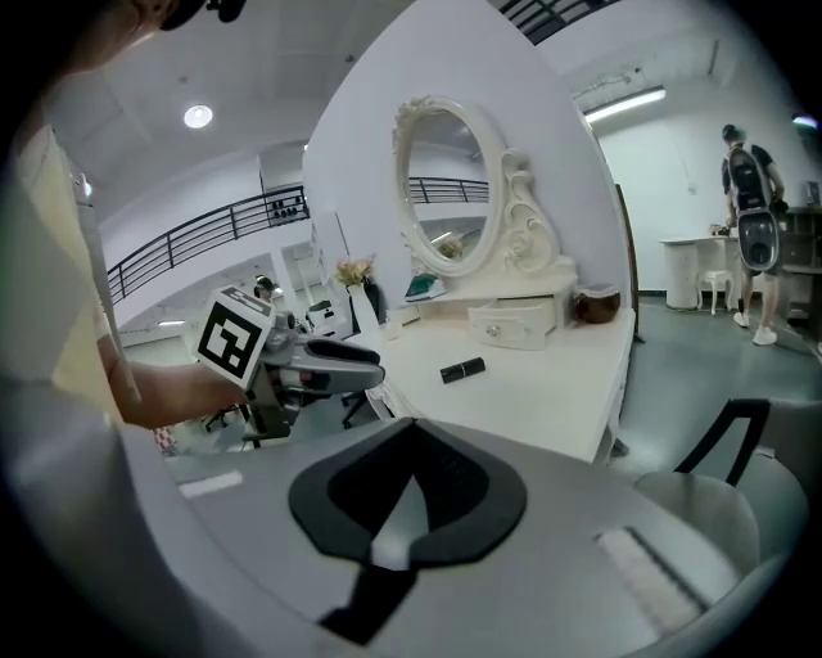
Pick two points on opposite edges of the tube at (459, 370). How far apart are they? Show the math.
Actual size: about 7.4 cm
Edge pixels: (441, 377), (484, 363)
Size in the image = sqrt((484 - 441)^2 + (377 - 363)^2) = 45 px
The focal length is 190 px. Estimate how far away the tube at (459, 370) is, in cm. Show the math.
Distance = focal length * actual size / size in the image = 190 * 7.4 / 45 = 31.2 cm
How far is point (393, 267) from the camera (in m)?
1.155
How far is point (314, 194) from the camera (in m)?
2.504
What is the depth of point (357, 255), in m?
1.676
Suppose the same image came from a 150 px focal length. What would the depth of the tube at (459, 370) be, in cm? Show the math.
Distance = focal length * actual size / size in the image = 150 * 7.4 / 45 = 24.7 cm
